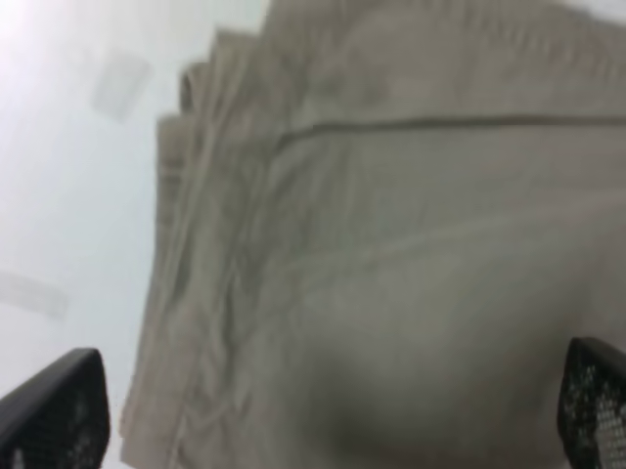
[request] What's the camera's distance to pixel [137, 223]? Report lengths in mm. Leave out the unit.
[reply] 278
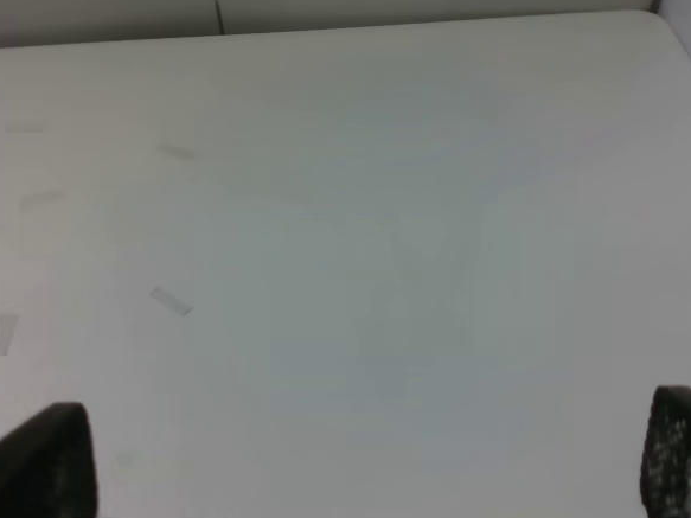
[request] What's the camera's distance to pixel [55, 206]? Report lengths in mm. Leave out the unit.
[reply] 530
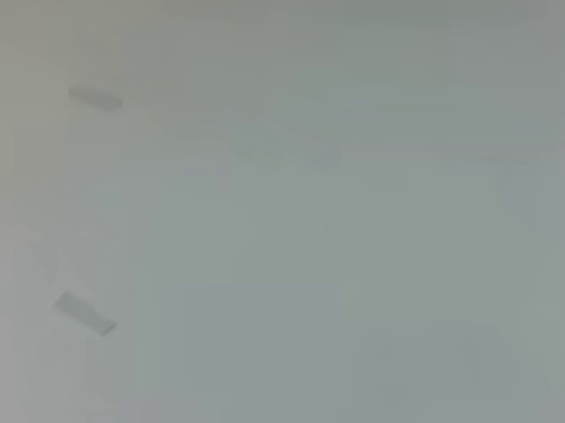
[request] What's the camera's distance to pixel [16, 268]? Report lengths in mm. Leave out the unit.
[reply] 491
